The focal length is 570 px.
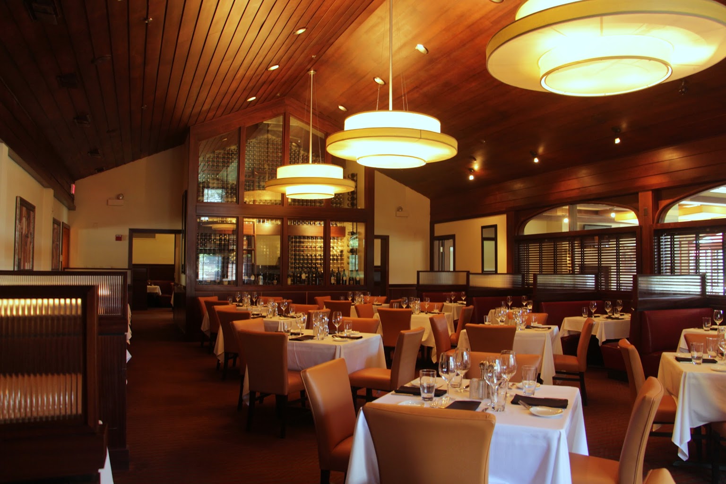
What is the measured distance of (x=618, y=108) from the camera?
832cm

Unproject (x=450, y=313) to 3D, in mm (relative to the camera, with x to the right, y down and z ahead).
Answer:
(1419, 1159, 9195)

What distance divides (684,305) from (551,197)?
417 cm

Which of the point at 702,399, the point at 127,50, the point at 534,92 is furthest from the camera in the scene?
the point at 534,92

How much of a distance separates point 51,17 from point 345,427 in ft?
13.0

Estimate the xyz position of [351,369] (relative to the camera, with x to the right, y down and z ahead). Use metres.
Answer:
(-0.10, 1.18, 5.26)

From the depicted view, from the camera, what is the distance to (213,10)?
580 cm

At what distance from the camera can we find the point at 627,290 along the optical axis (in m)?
9.70

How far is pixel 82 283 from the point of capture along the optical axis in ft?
12.8

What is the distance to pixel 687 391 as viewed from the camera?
3.88 m

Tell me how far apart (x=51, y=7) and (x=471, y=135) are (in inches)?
305

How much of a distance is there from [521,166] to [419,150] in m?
6.57

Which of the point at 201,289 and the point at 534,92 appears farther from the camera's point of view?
the point at 201,289

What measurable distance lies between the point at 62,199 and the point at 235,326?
25.3 feet

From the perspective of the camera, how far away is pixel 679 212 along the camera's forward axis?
8.88m

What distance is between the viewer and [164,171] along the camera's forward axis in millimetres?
13273

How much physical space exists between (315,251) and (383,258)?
3.34m

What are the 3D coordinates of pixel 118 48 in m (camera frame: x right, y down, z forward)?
(-2.54, -2.01, 5.90)

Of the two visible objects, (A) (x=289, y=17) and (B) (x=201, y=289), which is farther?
(B) (x=201, y=289)

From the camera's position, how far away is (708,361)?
4.33 m

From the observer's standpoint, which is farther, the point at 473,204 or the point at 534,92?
the point at 473,204

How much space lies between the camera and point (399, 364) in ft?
15.5

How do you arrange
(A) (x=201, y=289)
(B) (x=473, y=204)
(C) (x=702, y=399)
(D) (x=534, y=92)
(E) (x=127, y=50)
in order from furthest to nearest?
(B) (x=473, y=204) > (A) (x=201, y=289) > (D) (x=534, y=92) > (E) (x=127, y=50) > (C) (x=702, y=399)
